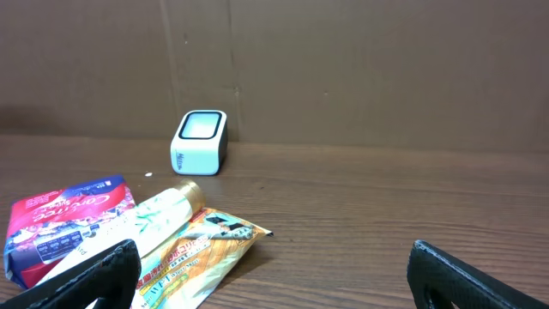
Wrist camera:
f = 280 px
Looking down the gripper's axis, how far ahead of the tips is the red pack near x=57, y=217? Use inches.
about 7.2in
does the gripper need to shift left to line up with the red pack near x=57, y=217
yes
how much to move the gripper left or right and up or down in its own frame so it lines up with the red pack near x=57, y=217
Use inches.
left: 9.7in, then down: 5.0in
